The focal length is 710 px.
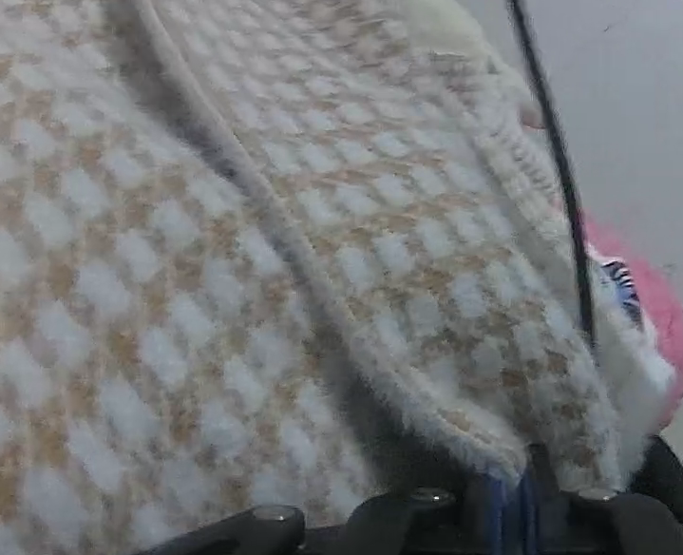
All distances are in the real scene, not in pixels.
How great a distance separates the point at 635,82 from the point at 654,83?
39mm

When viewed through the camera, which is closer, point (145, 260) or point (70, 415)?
point (70, 415)

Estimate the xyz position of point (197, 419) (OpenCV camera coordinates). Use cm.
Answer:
(-2.2, 2.1, 10.5)

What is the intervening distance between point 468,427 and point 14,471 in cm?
7.9

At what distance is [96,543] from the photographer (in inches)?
3.30

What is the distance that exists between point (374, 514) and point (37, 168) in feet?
0.240

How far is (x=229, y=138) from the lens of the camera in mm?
134

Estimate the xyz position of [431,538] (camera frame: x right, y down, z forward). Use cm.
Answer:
(1.1, 3.6, 9.4)

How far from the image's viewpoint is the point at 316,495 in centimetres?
11.6

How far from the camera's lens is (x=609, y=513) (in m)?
0.091

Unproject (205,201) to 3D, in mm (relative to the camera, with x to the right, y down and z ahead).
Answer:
(-24, -13, 124)

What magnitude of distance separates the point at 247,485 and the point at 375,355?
34 mm

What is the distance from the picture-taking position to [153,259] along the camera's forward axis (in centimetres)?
11.1

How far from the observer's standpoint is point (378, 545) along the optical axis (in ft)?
0.281

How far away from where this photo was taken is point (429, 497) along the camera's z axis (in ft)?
0.337

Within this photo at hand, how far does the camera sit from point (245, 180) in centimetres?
13.1

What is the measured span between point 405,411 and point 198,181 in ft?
0.182

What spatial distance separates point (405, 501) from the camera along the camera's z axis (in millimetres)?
101
